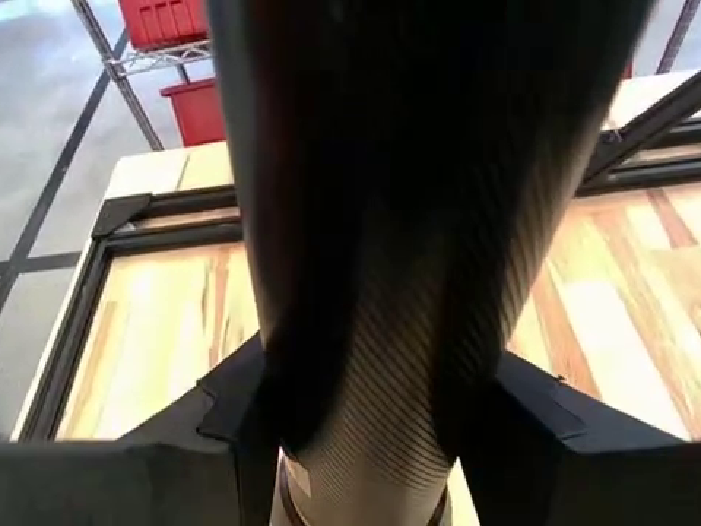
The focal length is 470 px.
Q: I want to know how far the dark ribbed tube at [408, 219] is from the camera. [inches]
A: 1.9 in
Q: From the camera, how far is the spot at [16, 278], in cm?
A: 147.2 cm
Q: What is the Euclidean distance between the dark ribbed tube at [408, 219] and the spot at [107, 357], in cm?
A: 45.9 cm
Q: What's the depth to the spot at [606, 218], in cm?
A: 46.1 cm
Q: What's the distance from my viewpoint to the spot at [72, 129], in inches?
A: 78.7 in
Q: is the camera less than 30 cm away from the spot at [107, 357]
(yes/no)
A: No
